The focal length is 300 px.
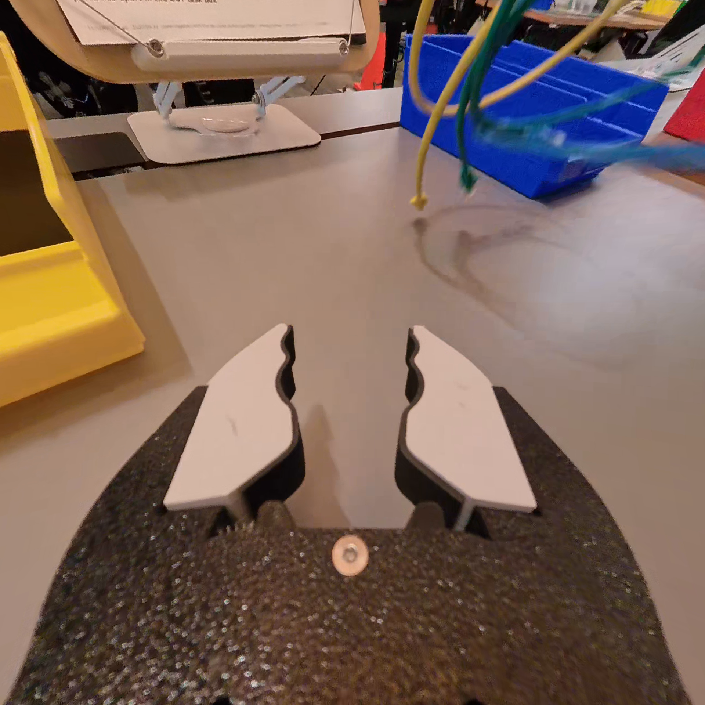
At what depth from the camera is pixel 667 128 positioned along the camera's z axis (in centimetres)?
55.2

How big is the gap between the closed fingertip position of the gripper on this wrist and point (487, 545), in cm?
10.5

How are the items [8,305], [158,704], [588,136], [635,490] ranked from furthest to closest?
[588,136]
[8,305]
[635,490]
[158,704]

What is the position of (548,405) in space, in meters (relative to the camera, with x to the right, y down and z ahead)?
(0.133, 0.036, 0.201)

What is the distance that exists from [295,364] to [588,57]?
16.102 feet

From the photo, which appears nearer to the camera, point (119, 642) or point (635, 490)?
point (119, 642)

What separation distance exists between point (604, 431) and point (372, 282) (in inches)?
7.74

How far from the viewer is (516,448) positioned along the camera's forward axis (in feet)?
0.236

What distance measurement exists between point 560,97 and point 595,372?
0.292 meters

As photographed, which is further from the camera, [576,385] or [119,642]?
[576,385]

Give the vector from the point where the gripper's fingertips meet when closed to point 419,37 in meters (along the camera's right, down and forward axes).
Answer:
(0.043, -0.192, 0.047)

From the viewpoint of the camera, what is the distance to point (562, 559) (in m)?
0.052

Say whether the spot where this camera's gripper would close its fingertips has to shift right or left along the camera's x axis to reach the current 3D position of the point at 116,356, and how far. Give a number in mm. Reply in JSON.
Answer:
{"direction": "left", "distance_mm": 140}

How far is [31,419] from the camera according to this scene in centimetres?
16.4

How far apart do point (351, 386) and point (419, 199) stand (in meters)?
0.219

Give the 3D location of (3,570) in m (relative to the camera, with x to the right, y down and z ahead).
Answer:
(-0.149, 0.093, 0.126)

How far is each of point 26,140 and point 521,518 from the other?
44.9 cm

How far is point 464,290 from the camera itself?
0.264 m

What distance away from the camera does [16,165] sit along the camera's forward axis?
25.9 cm

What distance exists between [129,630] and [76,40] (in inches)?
14.74

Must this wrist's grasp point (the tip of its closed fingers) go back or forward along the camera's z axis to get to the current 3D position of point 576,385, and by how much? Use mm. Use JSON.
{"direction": "forward", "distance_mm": 70}

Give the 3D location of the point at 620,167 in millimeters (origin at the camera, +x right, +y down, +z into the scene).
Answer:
(429, -295, 474)

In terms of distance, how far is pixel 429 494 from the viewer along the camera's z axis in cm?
6.9

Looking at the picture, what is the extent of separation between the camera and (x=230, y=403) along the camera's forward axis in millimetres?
84

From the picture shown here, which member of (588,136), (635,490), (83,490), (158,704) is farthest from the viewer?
(588,136)

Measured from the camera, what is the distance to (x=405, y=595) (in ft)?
0.146

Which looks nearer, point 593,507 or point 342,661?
point 342,661
